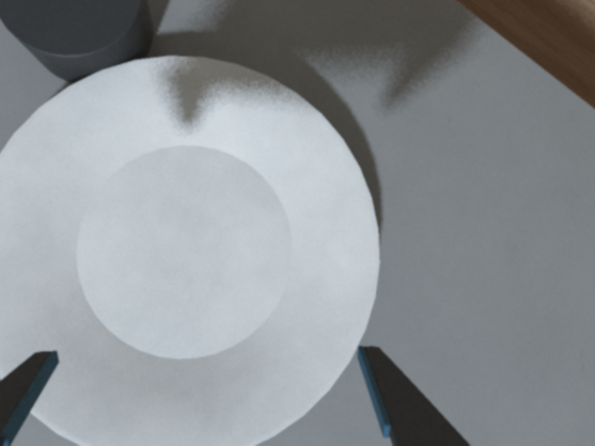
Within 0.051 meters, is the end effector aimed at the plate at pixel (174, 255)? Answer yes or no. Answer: Yes.
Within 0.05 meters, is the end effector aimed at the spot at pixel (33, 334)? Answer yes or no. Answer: No.
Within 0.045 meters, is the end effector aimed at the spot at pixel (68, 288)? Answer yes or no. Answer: No.
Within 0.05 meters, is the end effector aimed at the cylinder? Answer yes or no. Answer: No.
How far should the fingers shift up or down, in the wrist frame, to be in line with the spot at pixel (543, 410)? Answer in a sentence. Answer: Shift 0.107 meters down to line up.
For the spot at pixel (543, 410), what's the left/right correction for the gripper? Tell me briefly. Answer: About 0.172 meters right, I think.
